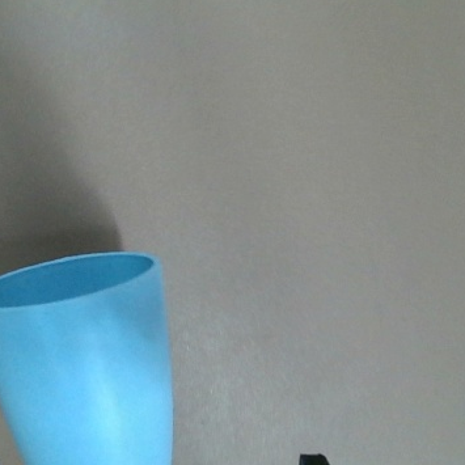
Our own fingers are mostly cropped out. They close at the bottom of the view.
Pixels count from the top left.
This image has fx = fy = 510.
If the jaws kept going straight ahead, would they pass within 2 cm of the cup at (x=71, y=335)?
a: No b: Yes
a
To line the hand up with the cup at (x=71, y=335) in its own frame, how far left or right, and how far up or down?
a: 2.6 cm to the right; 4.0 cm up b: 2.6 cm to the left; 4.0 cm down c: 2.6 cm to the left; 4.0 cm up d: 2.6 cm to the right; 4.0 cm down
c
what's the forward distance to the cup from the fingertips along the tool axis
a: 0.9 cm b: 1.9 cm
a
